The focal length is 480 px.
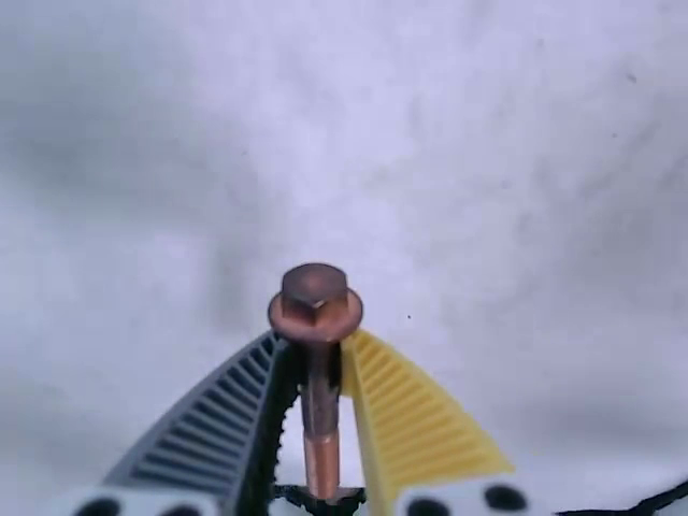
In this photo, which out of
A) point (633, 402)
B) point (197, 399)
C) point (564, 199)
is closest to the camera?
point (197, 399)

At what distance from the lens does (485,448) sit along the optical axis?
8.6 centimetres

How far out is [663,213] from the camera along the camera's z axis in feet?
0.45

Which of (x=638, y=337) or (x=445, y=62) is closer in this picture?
(x=445, y=62)

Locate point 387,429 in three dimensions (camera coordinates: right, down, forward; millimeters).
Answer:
(8, 33, 95)

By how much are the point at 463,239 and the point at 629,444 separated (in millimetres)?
144

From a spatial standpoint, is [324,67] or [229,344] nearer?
[324,67]

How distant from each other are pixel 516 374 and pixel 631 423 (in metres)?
0.06

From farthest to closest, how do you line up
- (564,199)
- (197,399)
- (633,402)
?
(633,402), (564,199), (197,399)

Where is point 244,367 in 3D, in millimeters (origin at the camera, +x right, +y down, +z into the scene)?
(-22, 24, 107)

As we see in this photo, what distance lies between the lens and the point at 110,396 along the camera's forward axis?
19.2cm

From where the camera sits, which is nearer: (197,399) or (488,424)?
(197,399)

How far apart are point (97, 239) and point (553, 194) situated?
0.429 feet

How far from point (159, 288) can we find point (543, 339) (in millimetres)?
132

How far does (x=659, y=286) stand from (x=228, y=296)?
139 mm

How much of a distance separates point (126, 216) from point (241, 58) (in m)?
0.06

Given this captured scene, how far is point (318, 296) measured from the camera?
0.344 ft

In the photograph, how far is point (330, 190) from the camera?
133 mm

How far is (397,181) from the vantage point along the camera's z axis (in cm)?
13.1

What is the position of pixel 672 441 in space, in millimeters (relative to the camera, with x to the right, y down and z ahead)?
(143, 80, 213)

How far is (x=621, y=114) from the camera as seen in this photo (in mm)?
119

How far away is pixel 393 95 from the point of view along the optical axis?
116 mm

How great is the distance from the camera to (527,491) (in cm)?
7.5
